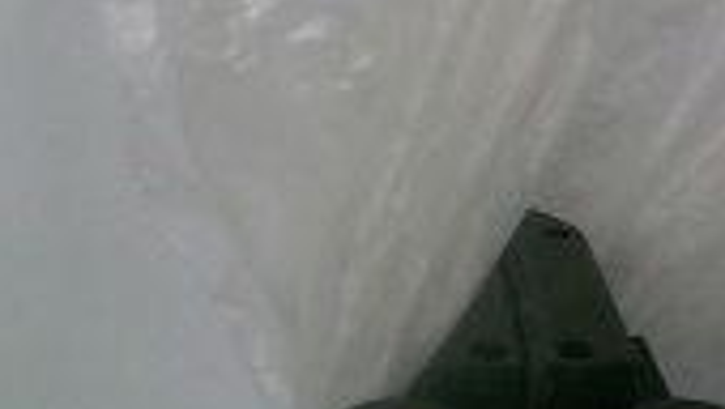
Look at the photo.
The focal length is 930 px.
Q: Estimate the true distance between the spot at (83, 308) and the spot at (309, 31).
A: 56 mm.
Q: Which one's nearer, the spot at (2, 100) or the spot at (530, 394)?
A: The spot at (530, 394).
Q: Which is the far one, the spot at (83, 308) or the spot at (646, 202)?
A: The spot at (83, 308).
